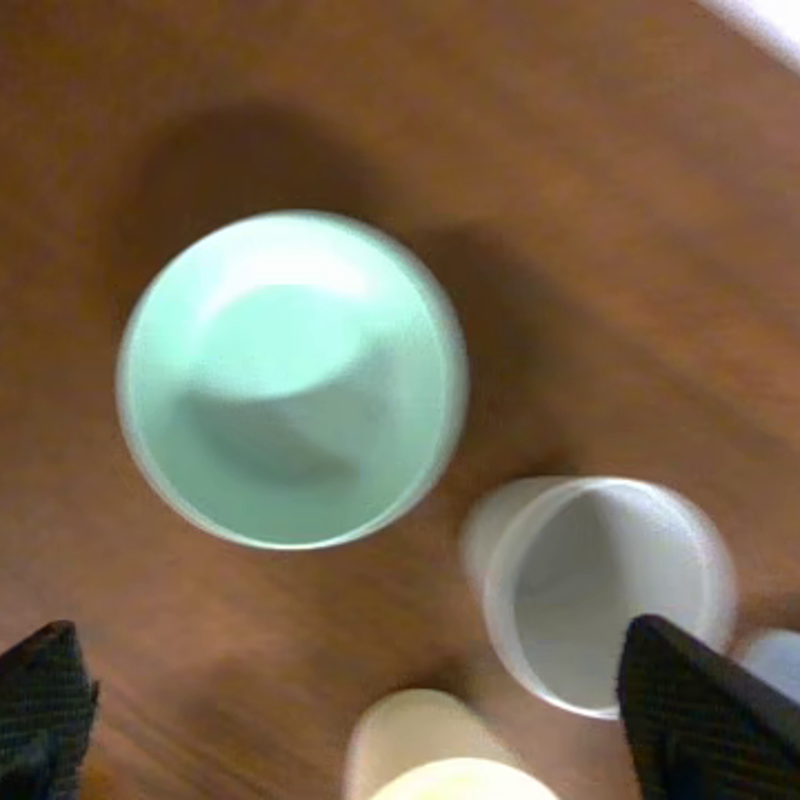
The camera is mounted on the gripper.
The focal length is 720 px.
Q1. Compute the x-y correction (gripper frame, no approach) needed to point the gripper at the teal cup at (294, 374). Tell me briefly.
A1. Move the gripper 0.028 meters left and 0.049 meters down.

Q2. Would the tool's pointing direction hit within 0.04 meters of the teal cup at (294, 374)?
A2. no

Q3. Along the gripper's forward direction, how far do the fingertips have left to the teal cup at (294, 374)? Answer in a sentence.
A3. Along where the gripper points, the separation between its tips and the teal cup at (294, 374) is 0.203 meters.

